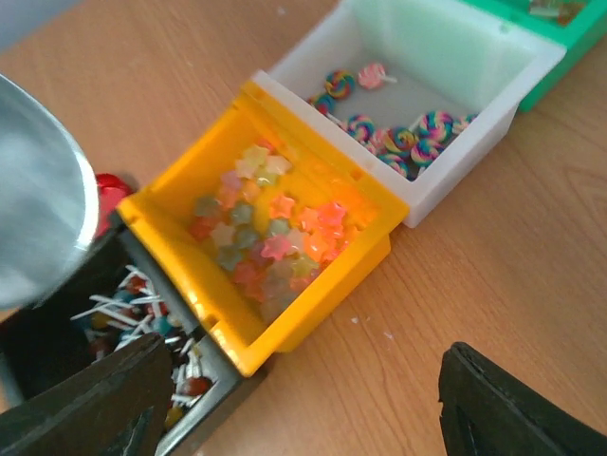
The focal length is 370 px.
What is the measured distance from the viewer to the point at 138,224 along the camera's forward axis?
23.1 centimetres

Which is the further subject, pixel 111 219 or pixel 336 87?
pixel 336 87

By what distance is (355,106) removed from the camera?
12.12 inches

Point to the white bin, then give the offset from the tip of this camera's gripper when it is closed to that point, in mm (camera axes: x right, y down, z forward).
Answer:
[474,85], offset (122, -136, 171)

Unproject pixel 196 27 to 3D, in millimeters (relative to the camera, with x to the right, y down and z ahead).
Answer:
(-117, -217, 401)

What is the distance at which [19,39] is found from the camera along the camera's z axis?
485mm

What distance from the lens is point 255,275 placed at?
27.4cm

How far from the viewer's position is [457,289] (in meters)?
0.244

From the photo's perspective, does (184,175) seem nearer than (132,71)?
Yes

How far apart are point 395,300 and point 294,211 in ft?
0.326

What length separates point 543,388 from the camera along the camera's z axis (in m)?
0.214

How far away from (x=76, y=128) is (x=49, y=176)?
37.4 cm

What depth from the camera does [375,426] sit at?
23.0cm

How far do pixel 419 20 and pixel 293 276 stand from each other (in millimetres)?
195

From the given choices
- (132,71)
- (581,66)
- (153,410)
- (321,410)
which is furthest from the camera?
(132,71)

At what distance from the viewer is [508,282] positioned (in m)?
0.237

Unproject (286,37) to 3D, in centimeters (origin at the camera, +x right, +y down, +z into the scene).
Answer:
(-1.7, -18.5, 36.0)

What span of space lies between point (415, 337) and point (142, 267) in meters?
0.178
